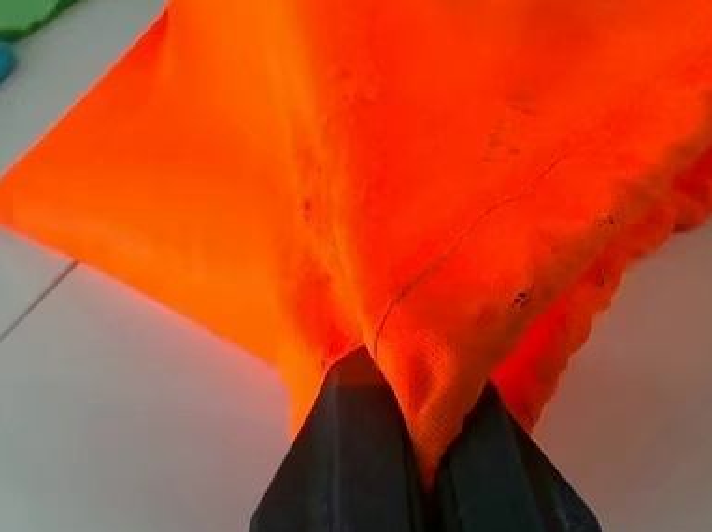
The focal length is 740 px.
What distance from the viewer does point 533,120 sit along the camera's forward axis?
0.400ft

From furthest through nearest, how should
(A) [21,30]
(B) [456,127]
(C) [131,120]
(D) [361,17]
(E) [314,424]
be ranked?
1. (A) [21,30]
2. (C) [131,120]
3. (D) [361,17]
4. (B) [456,127]
5. (E) [314,424]

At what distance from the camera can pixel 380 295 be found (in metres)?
0.083

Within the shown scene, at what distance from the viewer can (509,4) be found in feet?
0.501

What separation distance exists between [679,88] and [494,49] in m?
0.034

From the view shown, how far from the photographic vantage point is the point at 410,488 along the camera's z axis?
66 mm

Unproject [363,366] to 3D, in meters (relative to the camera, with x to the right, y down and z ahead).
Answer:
(0.001, 0.011, 0.078)

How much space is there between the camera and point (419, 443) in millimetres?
70

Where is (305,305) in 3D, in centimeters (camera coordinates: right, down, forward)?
(-0.8, 0.6, 11.2)

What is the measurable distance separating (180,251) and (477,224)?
9.3 centimetres

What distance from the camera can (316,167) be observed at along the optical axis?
11.9 cm

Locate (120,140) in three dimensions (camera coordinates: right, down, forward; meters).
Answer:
(-0.069, -0.037, 0.218)

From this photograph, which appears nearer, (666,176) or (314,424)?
(314,424)

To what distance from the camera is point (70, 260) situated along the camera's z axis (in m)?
0.204

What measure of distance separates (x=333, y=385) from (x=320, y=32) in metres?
0.089

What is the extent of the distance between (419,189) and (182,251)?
80 millimetres

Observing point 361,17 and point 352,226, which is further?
point 361,17

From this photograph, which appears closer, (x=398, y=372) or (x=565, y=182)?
(x=398, y=372)

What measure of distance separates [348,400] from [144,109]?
174 mm

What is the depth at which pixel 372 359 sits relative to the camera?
3.05 inches

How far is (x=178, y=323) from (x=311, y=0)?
3.04 inches

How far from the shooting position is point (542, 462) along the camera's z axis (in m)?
0.068

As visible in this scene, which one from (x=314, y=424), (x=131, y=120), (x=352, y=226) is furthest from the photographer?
(x=131, y=120)
